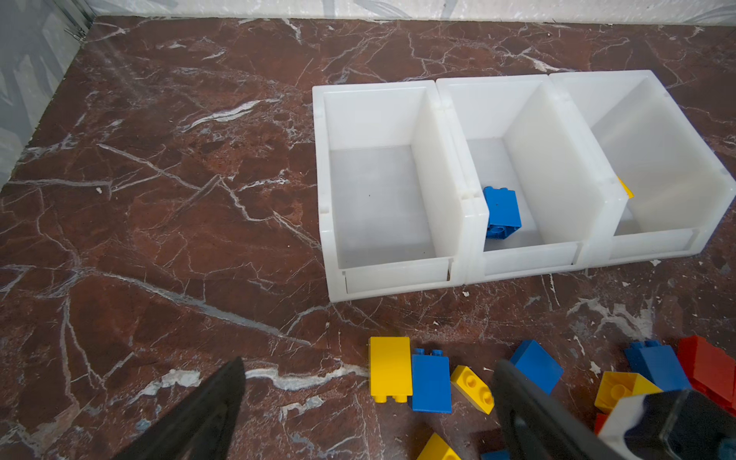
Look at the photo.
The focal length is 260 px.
If I poke the right side of the yellow brick near (389, 352), as seen in the image, does it move closer to the blue lego near (533, 360)?
[A] no
[B] yes
A
From the camera's view, can you rule out the blue lego near (533, 360) being to the left of the yellow brick near (389, 352)?
[A] yes
[B] no
A
